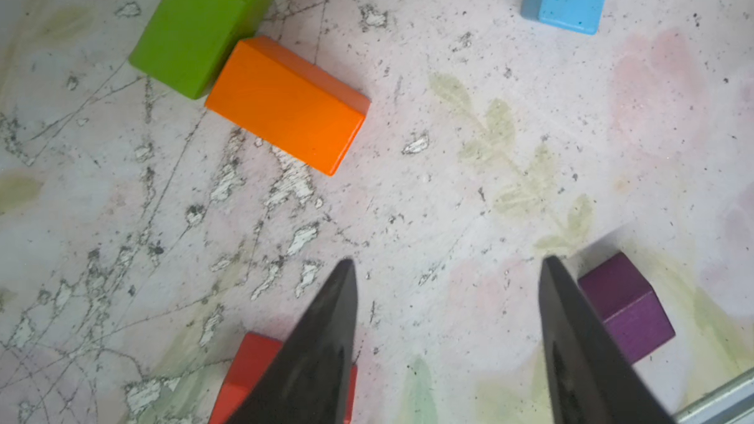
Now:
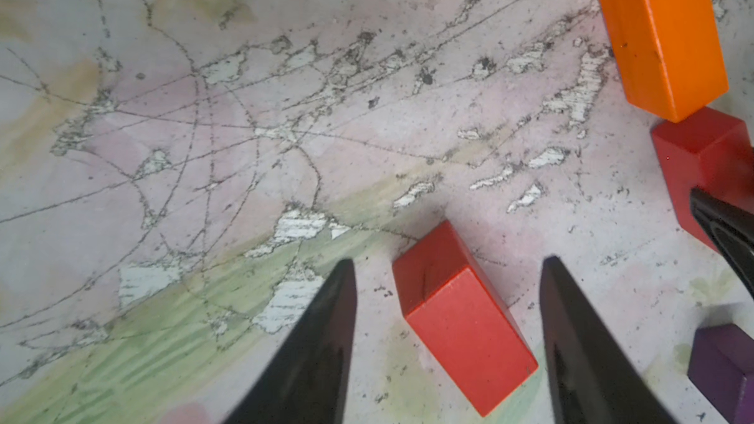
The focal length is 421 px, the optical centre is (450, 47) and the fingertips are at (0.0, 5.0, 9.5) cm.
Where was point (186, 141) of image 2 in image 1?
[32, 388]
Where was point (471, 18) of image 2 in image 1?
[158, 189]
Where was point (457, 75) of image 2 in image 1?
[178, 232]
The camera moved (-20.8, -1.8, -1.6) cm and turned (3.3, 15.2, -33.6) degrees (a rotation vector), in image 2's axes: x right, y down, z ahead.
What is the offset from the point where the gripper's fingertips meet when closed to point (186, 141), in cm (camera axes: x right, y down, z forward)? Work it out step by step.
In image 1: (32, 388)
Lens distortion: small
Corrected for the turn = (32, 388) rotated by (-3.3, -15.2, 33.6) degrees = (-547, 116)
Shift in x = -547 - 186 = -733 px
Pixels from centre = -547 - 450 = -997 px
Depth = (focal length * move right - pixels from centre * move ahead) / shift = (421 * (-20.8) - (-997) * (-1.6)) / (-733) = (-8756.8 - 1595.2) / (-733) = -10352 / (-733) = 14.1 cm
Right of the camera ~ -8.8 cm
Down from the camera ~ 3.0 cm
From the fingertips = (right, down, depth) - fingertips = (-8.8, 3.0, 14.1) - (0.0, 5.0, 9.5) = (-8.8, -2.0, 4.6) cm
If I closed now, would that point be between the fingertips? no
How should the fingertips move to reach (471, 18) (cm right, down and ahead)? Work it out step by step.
In image 1: (158, 189)
Lens distortion: small
Corrected for the turn = (158, 189) rotated by (-3.3, -15.2, 33.6) degrees = (-103, -22)
Shift in x = -103 - 471 = -574 px
Pixels from centre = -103 - 450 = -553 px
Depth = (focal length * move right - pixels from centre * move ahead) / shift = (421 * (-20.8) - (-553) * (-1.6)) / (-574) = (-8756.8 - 884.8) / (-574) = -9641.6 / (-574) = 16.8 cm
Right of the camera = (x - centre x) * depth / focal length = (471 - 450) * 16.8 / 421 = 0.8 cm
Down from the camera = (y - centre y) * depth / focal length = (18 - 47) * 16.8 / 421 = -1.2 cm
From the fingertips = (right, down, depth) - fingertips = (0.8, -1.2, 16.8) - (0.0, 5.0, 9.5) = (0.8, -6.2, 7.3) cm
If I closed now, would that point be between the fingertips? no
